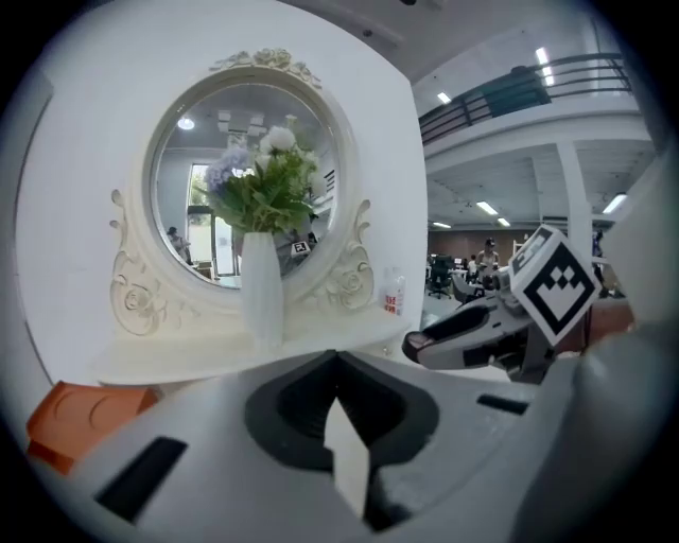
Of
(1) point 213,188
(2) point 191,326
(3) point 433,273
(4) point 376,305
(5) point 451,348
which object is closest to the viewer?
(5) point 451,348

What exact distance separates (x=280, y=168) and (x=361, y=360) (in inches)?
10.36

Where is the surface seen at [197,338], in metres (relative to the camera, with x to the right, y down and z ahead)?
(-0.302, 0.145, 0.267)

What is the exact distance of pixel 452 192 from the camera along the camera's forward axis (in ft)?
9.89

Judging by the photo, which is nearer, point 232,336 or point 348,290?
point 232,336

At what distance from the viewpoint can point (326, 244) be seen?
0.38 meters

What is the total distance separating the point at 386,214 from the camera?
480 mm

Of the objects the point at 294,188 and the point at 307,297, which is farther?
the point at 307,297

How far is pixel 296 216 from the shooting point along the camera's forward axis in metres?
0.26

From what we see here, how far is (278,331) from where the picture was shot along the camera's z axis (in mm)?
284

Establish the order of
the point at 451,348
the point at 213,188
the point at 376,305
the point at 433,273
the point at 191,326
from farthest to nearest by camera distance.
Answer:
the point at 433,273
the point at 376,305
the point at 191,326
the point at 213,188
the point at 451,348

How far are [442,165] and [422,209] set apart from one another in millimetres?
2574

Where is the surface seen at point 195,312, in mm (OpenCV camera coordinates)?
(-292, 83, 262)

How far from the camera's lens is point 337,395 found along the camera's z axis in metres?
0.10

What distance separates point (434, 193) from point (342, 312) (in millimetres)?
4111

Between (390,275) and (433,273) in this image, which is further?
(433,273)

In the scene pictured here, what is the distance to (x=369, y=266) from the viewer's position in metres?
0.45

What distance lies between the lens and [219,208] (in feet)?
0.64

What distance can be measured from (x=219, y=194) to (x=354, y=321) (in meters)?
0.39

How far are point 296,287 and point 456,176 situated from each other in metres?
3.58

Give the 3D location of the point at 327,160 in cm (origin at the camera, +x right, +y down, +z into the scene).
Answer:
(-2.8, -30.2, 38.1)

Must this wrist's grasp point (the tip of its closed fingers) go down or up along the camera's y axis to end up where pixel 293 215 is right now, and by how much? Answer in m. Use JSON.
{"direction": "up", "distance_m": 0.147}

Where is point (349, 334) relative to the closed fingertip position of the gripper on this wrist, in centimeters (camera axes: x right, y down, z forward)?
(1.9, 8.7, 23.5)

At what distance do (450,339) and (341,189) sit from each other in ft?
1.28

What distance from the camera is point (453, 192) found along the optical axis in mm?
3019

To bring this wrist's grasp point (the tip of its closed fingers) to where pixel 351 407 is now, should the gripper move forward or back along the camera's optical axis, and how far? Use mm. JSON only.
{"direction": "back", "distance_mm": 26}

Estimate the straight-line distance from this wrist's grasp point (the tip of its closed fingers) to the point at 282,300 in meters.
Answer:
0.21
